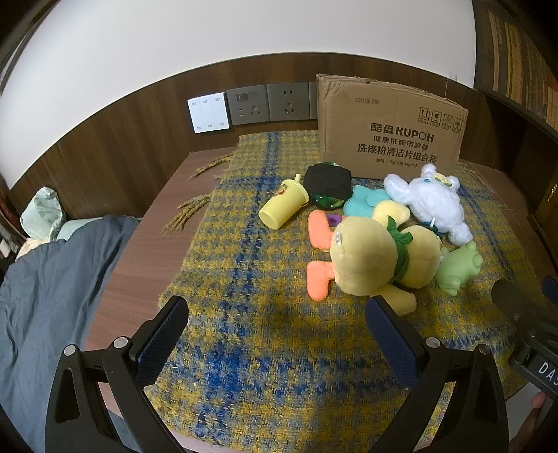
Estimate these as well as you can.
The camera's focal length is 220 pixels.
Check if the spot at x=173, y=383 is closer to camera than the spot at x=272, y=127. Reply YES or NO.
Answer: YES
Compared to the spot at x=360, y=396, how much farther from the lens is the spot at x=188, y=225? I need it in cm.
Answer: The gap is 17.0 cm.
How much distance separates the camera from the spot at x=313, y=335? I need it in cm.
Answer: Its depth is about 16.6 cm.
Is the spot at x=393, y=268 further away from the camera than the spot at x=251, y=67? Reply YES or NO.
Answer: NO
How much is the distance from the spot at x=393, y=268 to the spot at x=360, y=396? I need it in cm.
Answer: I get 11.0 cm.
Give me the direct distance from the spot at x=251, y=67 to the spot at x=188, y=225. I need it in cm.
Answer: Best guess: 33.1 cm.
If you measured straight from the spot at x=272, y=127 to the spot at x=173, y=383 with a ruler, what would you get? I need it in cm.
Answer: The distance is about 47.2 cm.
